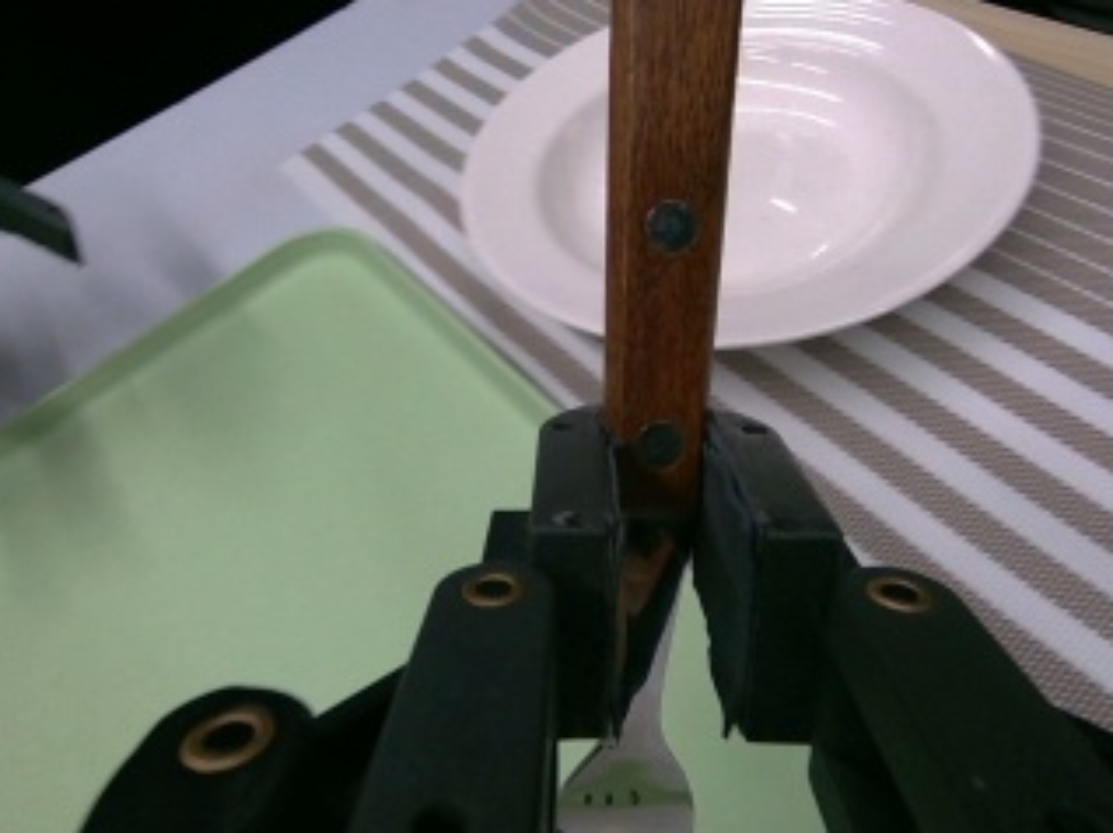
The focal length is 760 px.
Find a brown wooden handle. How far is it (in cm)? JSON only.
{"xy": [673, 54], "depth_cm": 7.2}
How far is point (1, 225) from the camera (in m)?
0.290
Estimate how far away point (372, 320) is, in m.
0.318
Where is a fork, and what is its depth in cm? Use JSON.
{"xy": [624, 789], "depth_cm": 9.4}
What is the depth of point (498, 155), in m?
0.316
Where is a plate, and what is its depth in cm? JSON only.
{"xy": [883, 124], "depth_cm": 30.0}
